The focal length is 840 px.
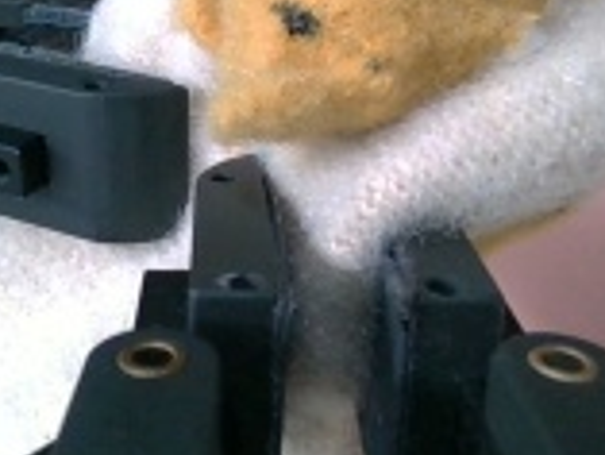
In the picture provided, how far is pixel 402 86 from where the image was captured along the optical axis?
0.10 metres

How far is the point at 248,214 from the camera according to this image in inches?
3.47

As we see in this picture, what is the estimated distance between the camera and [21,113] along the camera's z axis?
0.11 m

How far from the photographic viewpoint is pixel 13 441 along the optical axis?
0.463 feet

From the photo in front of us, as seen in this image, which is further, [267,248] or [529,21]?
[529,21]

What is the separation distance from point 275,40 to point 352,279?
3.3cm

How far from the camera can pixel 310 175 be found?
0.323ft

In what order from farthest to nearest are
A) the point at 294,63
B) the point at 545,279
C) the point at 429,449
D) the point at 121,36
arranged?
the point at 545,279 → the point at 121,36 → the point at 294,63 → the point at 429,449

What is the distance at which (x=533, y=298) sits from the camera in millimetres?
316

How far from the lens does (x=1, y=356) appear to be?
0.466 feet

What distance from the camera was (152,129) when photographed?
0.384 feet

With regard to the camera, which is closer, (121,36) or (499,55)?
(499,55)

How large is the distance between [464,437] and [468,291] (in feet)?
0.04

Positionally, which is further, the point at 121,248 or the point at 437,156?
the point at 121,248

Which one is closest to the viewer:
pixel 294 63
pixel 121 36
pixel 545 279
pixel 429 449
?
pixel 429 449

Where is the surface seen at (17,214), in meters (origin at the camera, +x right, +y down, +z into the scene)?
(-0.043, -0.002, 0.123)

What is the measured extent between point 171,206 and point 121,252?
0.049ft

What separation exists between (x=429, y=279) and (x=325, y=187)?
2.1 centimetres

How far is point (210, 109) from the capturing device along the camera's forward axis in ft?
0.41

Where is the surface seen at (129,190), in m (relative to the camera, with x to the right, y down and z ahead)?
(-0.025, -0.005, 0.118)

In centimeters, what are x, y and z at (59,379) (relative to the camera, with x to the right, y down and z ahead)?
(-4.1, 2.5, 13.9)
